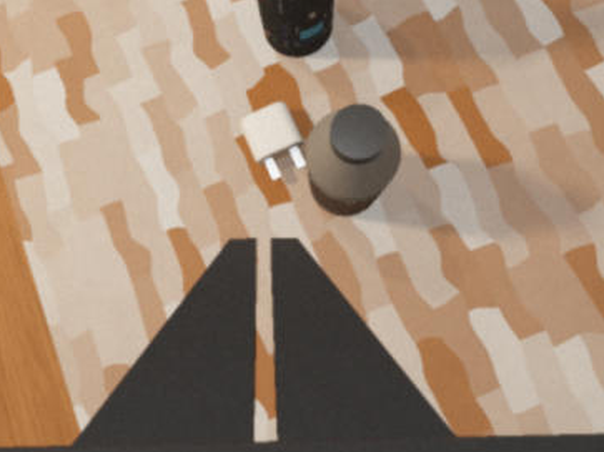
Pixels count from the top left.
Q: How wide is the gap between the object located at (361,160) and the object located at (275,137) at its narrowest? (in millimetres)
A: 5
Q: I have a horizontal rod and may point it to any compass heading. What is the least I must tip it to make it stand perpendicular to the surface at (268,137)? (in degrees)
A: 90
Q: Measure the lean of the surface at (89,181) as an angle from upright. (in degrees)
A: 90
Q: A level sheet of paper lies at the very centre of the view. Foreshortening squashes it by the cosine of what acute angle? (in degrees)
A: 6
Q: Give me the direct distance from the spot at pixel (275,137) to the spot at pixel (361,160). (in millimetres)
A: 131
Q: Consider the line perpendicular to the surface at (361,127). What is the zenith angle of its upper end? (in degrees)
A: 0
